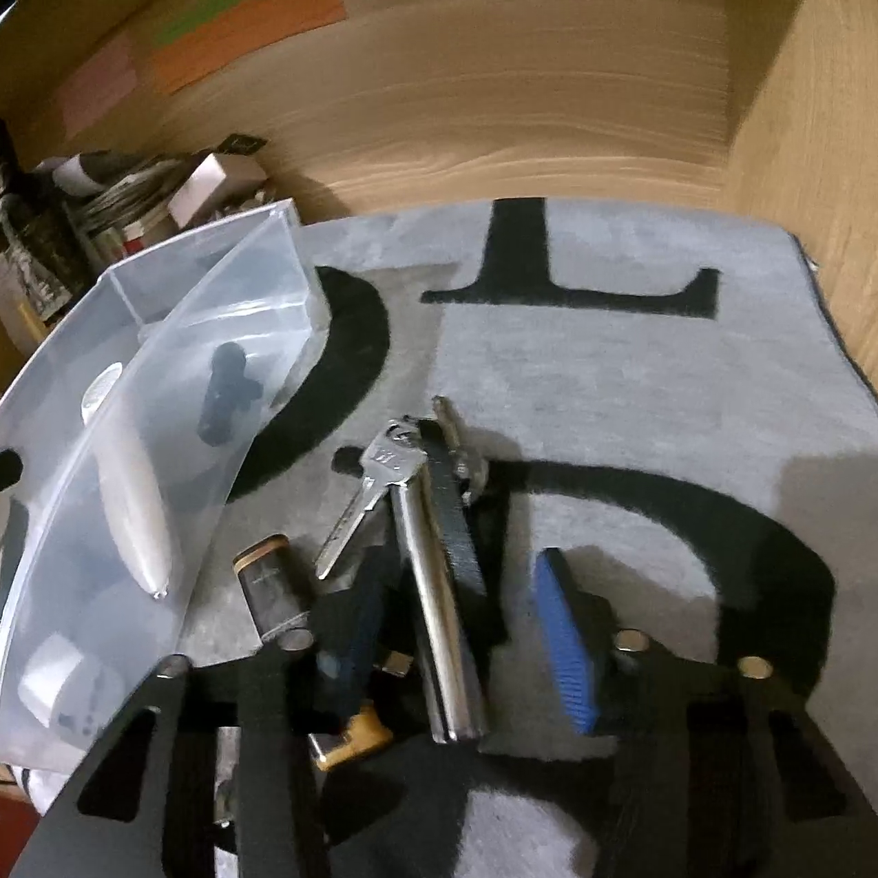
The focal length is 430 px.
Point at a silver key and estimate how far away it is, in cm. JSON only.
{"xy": [392, 458], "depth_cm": 13.6}
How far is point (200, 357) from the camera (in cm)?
13.7
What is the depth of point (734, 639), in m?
0.099
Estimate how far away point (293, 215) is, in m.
0.179
